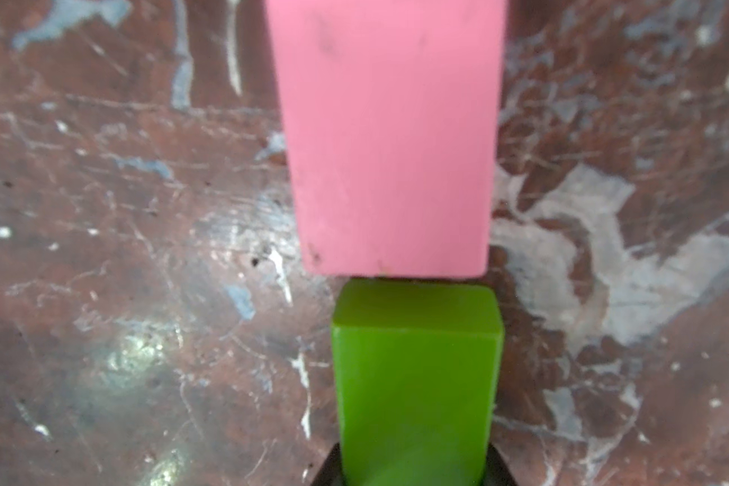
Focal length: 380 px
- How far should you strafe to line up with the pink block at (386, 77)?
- 4 mm left
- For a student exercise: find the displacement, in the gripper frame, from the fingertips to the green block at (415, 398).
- 0 mm right, 32 mm up, 11 mm back
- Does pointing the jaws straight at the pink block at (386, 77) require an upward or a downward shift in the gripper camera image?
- up
